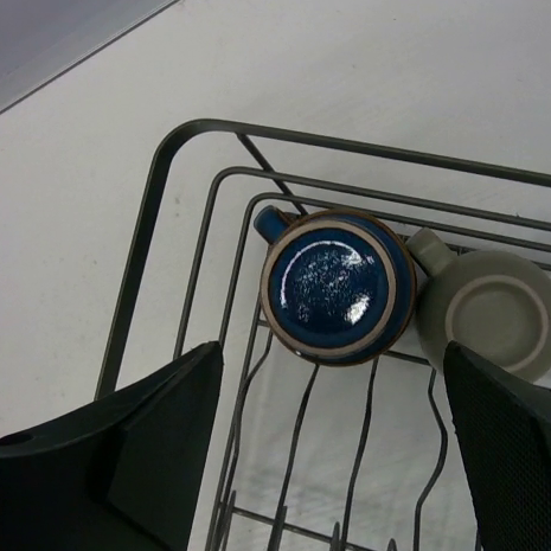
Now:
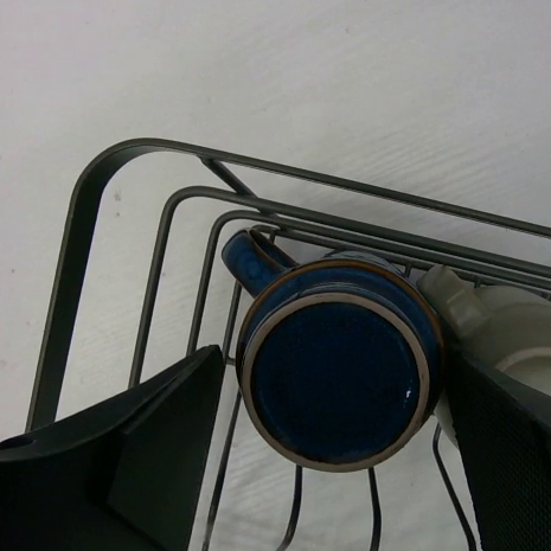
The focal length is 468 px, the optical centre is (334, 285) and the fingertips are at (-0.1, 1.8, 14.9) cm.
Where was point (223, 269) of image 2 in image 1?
[254, 241]
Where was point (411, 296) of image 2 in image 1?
[389, 234]
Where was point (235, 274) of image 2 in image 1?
[262, 234]
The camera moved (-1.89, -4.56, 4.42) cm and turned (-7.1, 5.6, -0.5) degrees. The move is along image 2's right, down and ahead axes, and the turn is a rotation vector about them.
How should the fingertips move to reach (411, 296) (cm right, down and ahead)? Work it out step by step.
Same point in image 1: (389, 234)
Lens distortion: small
Corrected for the turn = (389, 234) rotated by (7.1, -5.6, 0.5) degrees = (344, 175)
Disparity in y = 175 - 296 = -121 px
Pixels from centre = 175 - 285 = -110 px
Depth = (focal length · move down - pixels from centre · move ahead) / disparity = (468 · (-4.56) - (-110) · 4.42) / (-121) = (-2134.08 - (-486.2)) / (-121) = -1647.88 / (-121) = 13.6 cm
Right of the camera = (x - centre x) · depth / focal length = (411 - 334) · 13.6 / 468 = 2.2 cm
Down from the camera = (y - centre y) · depth / focal length = (296 - 285) · 13.6 / 468 = 0.3 cm
From the fingertips = (right, down, depth) - fingertips = (2.2, 0.3, 13.6) - (-0.1, 1.8, 14.9) = (2.3, -1.5, -1.3) cm
Would closing now pinch that exact spot? no
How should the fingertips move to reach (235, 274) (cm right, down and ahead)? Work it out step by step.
Same point in image 1: (262, 234)
Lens distortion: small
Corrected for the turn = (262, 234) rotated by (7.1, -5.6, 0.5) degrees = (213, 172)
Disparity in y = 172 - 274 = -102 px
Pixels from centre = 172 - 285 = -113 px
Depth = (focal length · move down - pixels from centre · move ahead) / disparity = (468 · (-4.56) - (-113) · 4.42) / (-102) = (-2134.08 - (-499.46)) / (-102) = -1634.62 / (-102) = 16.0 cm
Right of the camera = (x - centre x) · depth / focal length = (235 - 334) · 16.0 / 468 = -3.4 cm
Down from the camera = (y - centre y) · depth / focal length = (274 - 285) · 16.0 / 468 = -0.4 cm
From the fingertips = (right, down, depth) - fingertips = (-3.4, -0.4, 16.0) - (-0.1, 1.8, 14.9) = (-3.3, -2.2, 1.1) cm
Would closing now pinch that exact spot? no
